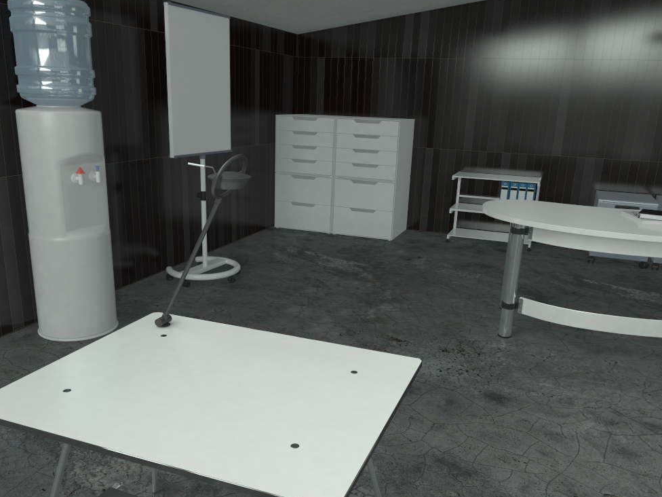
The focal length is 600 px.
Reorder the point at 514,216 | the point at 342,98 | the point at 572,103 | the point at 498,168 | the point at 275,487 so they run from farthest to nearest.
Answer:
the point at 342,98
the point at 498,168
the point at 572,103
the point at 514,216
the point at 275,487

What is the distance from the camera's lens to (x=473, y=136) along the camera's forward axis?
6004 millimetres

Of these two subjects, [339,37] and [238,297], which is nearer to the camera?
[238,297]

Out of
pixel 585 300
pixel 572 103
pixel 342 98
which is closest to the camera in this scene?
pixel 585 300

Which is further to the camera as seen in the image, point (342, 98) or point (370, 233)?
point (342, 98)

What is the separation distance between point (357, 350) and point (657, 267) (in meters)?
4.36

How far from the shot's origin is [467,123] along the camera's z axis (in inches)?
236

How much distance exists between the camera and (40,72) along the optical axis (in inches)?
117

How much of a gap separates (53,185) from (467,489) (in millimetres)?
2431

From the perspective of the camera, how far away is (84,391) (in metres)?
1.45

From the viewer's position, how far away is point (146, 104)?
4.26 metres

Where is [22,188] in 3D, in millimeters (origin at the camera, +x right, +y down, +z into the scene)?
(-1717, -334, 3355)

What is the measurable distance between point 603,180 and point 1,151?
16.3 feet

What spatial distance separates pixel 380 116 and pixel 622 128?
7.61 ft

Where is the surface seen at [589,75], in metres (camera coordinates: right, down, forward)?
(2.38, -1.59, 5.51)

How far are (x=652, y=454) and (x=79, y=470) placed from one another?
2.25 meters

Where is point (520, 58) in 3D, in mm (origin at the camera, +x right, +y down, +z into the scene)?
(1801, -1808, 5692)

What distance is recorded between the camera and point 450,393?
289 cm

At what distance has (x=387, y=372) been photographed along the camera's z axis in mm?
1602

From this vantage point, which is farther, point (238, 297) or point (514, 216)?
point (238, 297)

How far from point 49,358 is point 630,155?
5071 millimetres

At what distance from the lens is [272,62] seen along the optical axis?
5.96 metres

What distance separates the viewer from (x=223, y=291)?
4.26 metres
